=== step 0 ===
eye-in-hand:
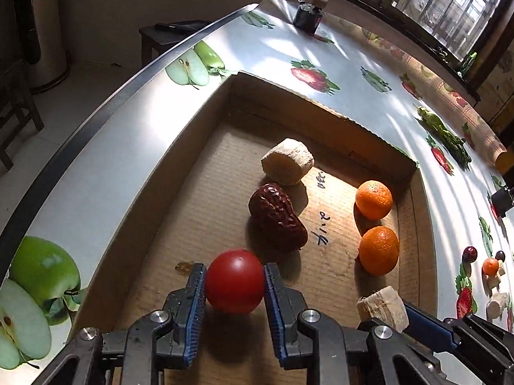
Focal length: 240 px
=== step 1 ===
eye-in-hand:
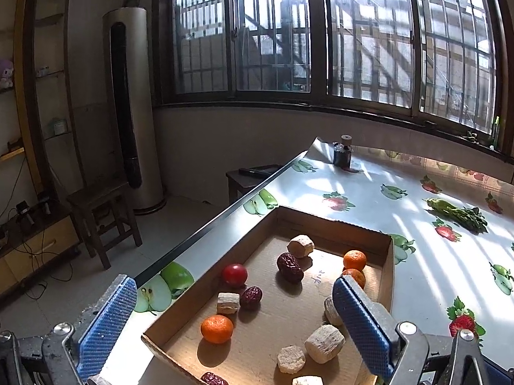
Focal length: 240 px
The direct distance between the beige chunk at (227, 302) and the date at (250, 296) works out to 2.9 cm.
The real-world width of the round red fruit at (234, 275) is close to 3.0 cm.
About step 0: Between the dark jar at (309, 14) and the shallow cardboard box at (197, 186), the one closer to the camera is the shallow cardboard box.
